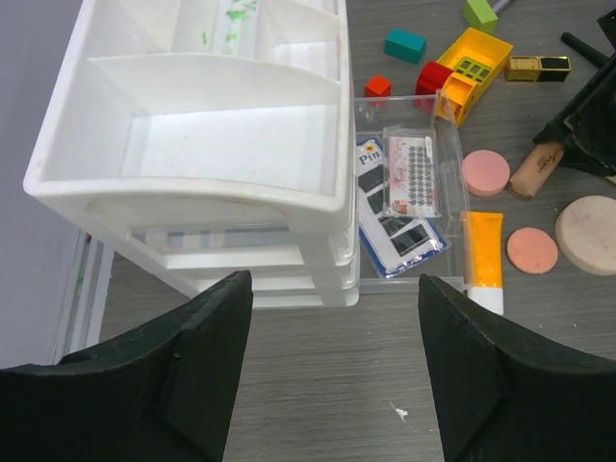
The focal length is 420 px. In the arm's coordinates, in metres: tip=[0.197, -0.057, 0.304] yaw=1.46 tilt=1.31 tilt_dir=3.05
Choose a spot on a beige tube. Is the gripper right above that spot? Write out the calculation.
Beige tube: at (528, 178)
Going straight down, the gripper lands at: (355, 375)
Gap right in the picture ≈ 0.195 m
Gap up in the picture ≈ 0.201 m
Picture right, in the arm's axes = (cos(yaw), sin(yaw)) = (cos(1.46), sin(1.46)) = (0.111, 0.994)
Picture up, in the arm's axes = (-sin(yaw), cos(yaw)) = (-0.994, 0.111)
Move = gap right · picture right + gap up · picture up = 0.195 · (0.111, 0.994) + 0.201 · (-0.994, 0.111) = (-0.178, 0.216) m
New position = tip + move = (0.197, -0.057) + (-0.178, 0.216) = (0.019, 0.159) m
Length of the move = √((-0.178)² + 0.216²) = 0.280 m
Lined up (within 0.02 m)? 0.280 ≥ 0.02, so no
